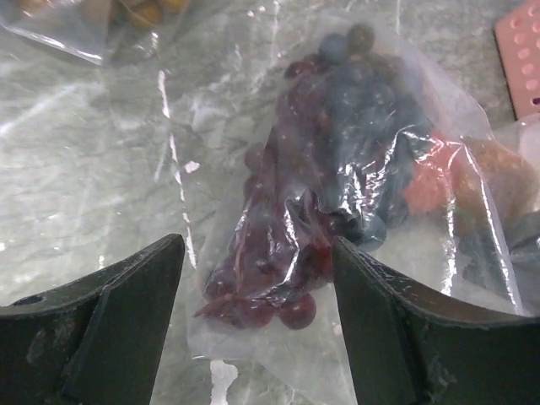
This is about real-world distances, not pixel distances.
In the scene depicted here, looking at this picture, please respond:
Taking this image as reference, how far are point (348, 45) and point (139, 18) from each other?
0.123 meters

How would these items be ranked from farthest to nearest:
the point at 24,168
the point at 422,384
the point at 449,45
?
the point at 449,45 → the point at 24,168 → the point at 422,384

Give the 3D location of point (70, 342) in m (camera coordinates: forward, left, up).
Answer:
(0.068, 0.041, -0.029)

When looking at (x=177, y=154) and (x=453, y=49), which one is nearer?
(x=177, y=154)

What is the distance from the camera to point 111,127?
191mm

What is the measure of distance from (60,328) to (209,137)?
160 millimetres

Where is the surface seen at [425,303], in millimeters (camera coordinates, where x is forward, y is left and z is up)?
(77, -37, -23)

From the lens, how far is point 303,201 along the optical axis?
0.154 meters

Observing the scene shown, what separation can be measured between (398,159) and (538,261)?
0.298 ft

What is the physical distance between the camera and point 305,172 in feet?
0.525

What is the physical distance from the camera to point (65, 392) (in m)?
0.067

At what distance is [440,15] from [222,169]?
0.840 feet

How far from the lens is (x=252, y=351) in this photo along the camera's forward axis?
19.7cm

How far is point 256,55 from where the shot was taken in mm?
230

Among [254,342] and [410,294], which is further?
[254,342]

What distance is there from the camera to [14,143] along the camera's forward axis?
0.570ft

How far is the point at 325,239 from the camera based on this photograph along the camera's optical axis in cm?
15.3

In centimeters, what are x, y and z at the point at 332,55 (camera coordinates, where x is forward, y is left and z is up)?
(19.2, -3.7, 8.7)

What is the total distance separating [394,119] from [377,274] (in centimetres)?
9.6

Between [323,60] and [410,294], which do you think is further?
[323,60]

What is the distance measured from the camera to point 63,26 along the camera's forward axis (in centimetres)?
19.0

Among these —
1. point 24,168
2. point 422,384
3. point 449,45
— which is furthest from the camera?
point 449,45

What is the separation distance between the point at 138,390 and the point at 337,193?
0.358 feet
